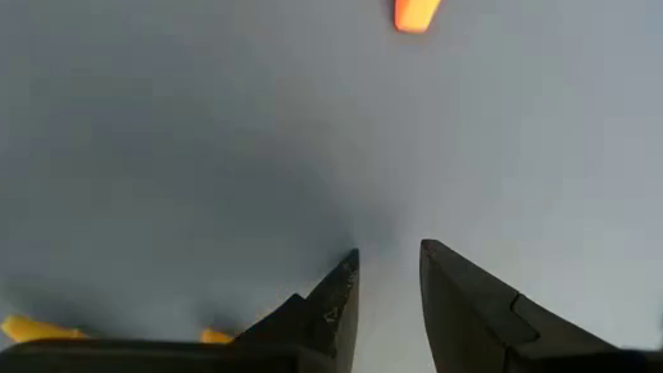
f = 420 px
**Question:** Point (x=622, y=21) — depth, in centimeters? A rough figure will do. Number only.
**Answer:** 13

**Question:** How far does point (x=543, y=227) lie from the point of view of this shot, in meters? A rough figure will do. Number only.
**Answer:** 0.14

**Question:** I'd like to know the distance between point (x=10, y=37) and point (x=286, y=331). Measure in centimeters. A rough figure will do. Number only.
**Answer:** 6

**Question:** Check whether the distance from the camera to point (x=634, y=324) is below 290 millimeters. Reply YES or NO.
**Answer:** YES

